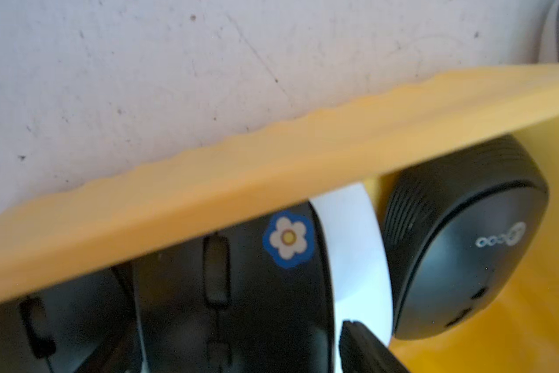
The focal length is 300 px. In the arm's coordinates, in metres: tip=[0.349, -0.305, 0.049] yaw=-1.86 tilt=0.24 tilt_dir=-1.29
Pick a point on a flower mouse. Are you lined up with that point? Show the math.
Flower mouse: pixel (233, 360)
Going straight down, the gripper lands at: (239, 338)
Error right in the picture ≈ -0.004 m
Error up in the picture ≈ 0.006 m (measured in the arm's xy plane; from this camera angle, the point appears below the landing spot)
Picture right, in the arm's axes = (cos(yaw), sin(yaw)) = (cos(-1.86), sin(-1.86)) = (-0.285, -0.958)
Picture up, in the arm's axes = (-sin(yaw), cos(yaw)) = (0.958, -0.285)
Move = error right * picture right + error up * picture up = -0.004 * (-0.285, -0.958) + 0.006 * (0.958, -0.285) = (0.007, 0.002) m
Target = tip + move = (0.349, -0.305) + (0.007, 0.002) = (0.356, -0.303) m
Distance to move = sqrt(0.007^2 + 0.002^2) = 0.007 m
Lined up (within 0.02 m)? 0.007 < 0.02, so yes
